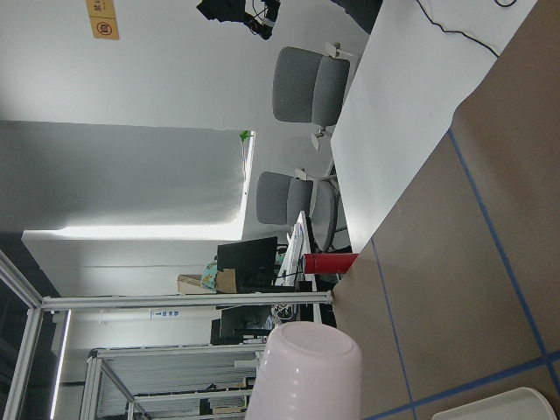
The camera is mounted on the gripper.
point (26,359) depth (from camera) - 1106 mm
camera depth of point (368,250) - 1074 mm
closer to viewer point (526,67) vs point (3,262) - point (526,67)
